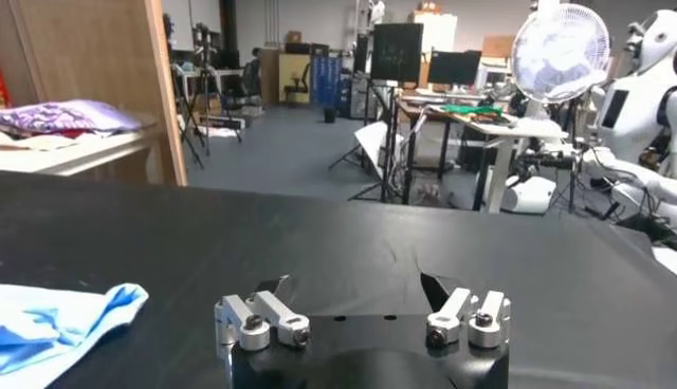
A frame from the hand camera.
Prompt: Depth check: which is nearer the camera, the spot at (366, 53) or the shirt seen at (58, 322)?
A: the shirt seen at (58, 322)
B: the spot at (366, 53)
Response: A: the shirt seen at (58, 322)

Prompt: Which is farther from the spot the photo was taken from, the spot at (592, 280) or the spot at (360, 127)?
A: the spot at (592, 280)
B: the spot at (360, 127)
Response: B: the spot at (360, 127)

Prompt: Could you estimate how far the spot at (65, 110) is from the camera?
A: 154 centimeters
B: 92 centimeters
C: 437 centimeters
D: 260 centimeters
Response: B: 92 centimeters

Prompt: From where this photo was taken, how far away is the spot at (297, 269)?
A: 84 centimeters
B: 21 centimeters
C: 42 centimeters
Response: C: 42 centimeters

